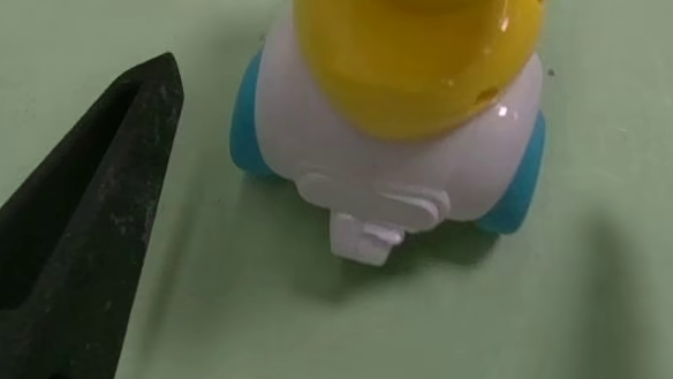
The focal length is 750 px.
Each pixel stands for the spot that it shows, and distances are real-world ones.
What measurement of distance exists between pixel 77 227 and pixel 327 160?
4.6 centimetres

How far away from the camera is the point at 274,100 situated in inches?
4.82

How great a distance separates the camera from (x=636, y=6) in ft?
0.54

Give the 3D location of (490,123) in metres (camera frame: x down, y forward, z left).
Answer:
(-0.011, 0.119, -0.025)

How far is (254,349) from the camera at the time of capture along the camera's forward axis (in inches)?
5.70

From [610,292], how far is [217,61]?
95mm

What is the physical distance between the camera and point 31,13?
0.552 feet

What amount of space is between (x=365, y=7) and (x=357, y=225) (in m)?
0.04

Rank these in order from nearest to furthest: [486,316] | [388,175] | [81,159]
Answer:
[81,159] < [388,175] < [486,316]

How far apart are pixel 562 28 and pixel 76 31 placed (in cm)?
10.9

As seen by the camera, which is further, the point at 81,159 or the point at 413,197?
the point at 413,197

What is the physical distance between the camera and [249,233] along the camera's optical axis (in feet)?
0.50

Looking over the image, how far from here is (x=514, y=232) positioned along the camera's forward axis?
0.14 m

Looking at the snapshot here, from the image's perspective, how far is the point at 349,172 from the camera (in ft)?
0.40

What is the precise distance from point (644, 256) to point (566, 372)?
29mm

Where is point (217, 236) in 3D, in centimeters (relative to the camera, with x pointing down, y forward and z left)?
(0.9, 15.2, 2.3)

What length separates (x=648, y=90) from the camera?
15.8 centimetres

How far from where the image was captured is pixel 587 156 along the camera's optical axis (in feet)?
0.51

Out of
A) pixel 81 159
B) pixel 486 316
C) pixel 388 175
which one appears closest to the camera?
pixel 81 159

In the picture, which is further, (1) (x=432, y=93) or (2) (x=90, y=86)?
(2) (x=90, y=86)

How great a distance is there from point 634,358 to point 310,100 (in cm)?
8.0

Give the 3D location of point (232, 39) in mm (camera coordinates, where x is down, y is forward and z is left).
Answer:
(-33, 165, 23)

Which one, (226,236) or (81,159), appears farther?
(226,236)
